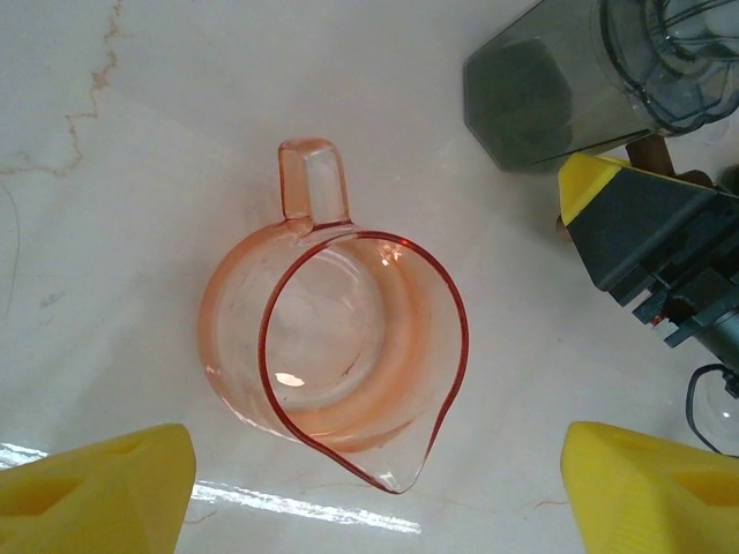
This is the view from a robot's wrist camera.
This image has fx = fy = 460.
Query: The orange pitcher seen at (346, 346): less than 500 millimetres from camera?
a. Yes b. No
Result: a
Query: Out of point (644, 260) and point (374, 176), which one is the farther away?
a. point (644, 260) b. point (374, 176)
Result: b
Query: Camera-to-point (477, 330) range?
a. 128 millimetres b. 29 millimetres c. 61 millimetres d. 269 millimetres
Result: d
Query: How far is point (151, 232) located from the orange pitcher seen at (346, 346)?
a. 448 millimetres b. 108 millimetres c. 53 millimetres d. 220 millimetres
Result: b
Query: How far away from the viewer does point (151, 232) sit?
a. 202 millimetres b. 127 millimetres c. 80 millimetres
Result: a
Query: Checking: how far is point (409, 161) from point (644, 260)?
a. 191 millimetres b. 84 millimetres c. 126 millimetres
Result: c
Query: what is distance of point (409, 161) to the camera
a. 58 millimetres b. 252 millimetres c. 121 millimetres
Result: b
